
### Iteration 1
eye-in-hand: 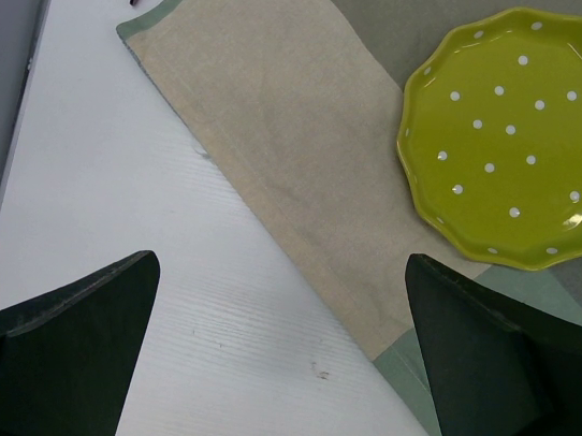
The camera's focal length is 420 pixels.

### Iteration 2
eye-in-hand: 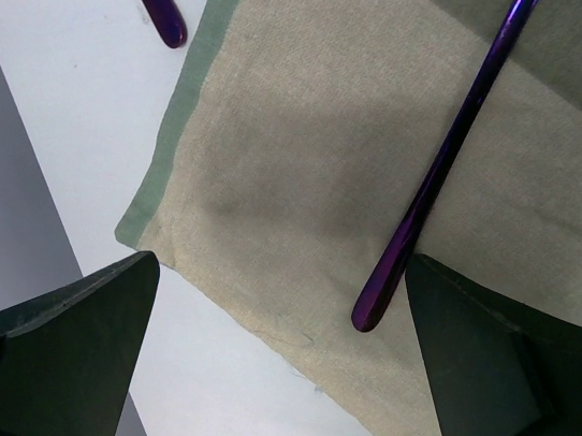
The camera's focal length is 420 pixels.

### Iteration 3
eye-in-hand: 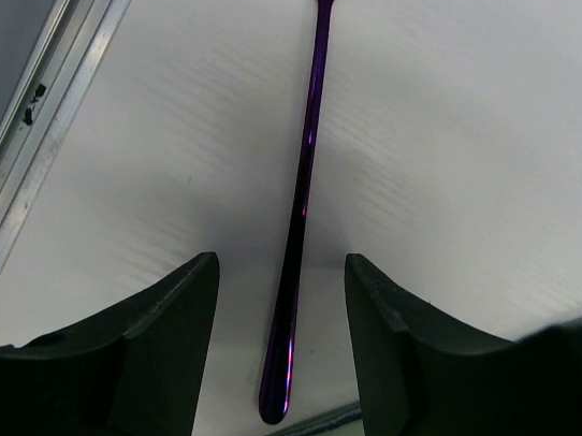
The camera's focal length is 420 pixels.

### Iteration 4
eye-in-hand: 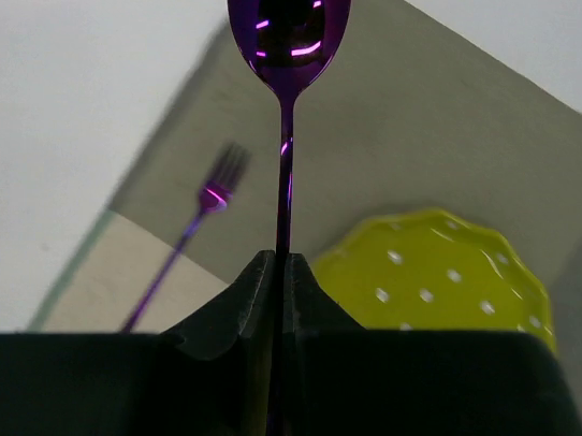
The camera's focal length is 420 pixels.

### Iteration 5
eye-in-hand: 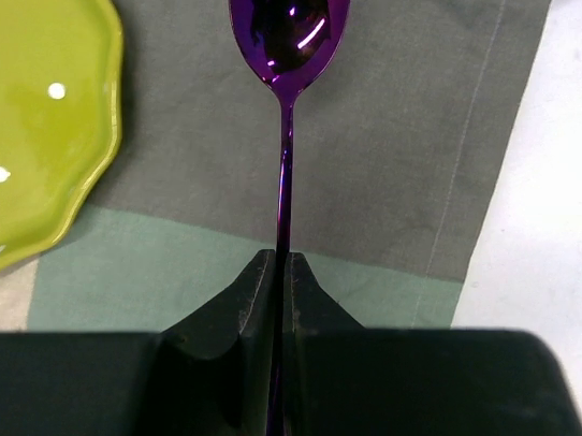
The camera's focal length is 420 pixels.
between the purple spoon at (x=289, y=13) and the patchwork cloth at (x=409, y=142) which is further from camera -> the patchwork cloth
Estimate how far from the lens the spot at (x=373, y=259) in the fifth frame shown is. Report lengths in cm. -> roughly 21.5 centimetres
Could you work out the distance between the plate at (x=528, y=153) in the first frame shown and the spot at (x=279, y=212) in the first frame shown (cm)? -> roughly 20.0 centimetres
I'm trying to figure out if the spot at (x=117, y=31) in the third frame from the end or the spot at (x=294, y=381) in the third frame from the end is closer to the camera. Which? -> the spot at (x=117, y=31) in the third frame from the end
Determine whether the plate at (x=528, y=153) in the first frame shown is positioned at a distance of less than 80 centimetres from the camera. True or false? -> true
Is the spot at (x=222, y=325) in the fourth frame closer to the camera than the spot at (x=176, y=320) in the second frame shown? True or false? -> true
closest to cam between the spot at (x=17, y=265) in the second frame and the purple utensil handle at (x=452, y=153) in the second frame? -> the purple utensil handle at (x=452, y=153) in the second frame
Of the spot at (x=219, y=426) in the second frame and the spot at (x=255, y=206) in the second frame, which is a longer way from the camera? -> the spot at (x=219, y=426) in the second frame
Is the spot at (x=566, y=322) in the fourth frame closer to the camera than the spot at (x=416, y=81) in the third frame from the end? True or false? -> false
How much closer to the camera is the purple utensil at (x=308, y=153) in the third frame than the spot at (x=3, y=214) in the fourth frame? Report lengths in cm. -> 20.0 centimetres
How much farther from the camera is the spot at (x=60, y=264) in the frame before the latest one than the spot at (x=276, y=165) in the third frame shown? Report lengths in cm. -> 19.5 centimetres
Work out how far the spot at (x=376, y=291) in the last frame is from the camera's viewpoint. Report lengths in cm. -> roughly 21.7 centimetres
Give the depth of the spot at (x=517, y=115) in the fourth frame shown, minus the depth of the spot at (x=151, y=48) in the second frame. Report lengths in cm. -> 16.2 centimetres
